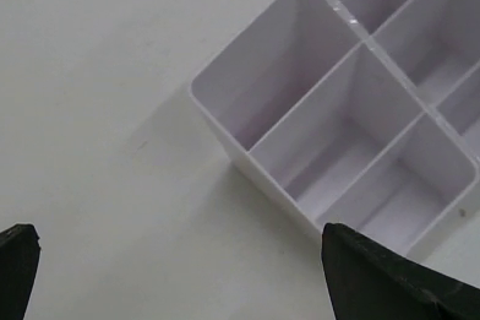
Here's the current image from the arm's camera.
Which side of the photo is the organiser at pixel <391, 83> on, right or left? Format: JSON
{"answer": "right"}
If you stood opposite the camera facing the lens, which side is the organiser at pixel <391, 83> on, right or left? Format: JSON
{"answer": "left"}
